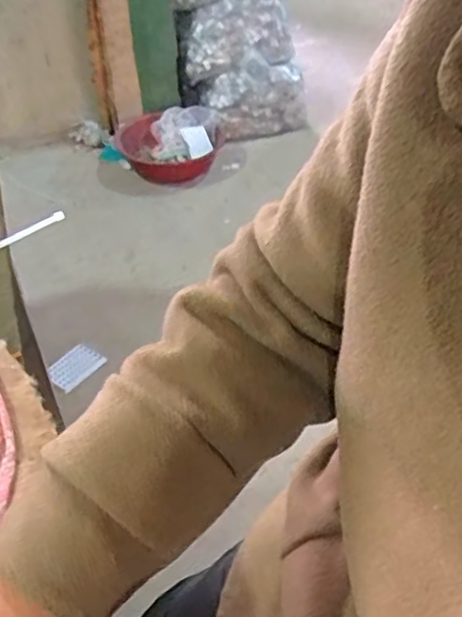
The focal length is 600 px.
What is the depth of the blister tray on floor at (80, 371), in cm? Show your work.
Opposite edges: (53, 385), (95, 350)
Physical span ≈ 12.6 cm
Apparent span = sqrt((95 - 53)^2 + (385 - 350)^2) = 55 px
Distance from the camera = focal length * physical span / apparent span = 600 * 12.6 / 55 = 137.5 cm
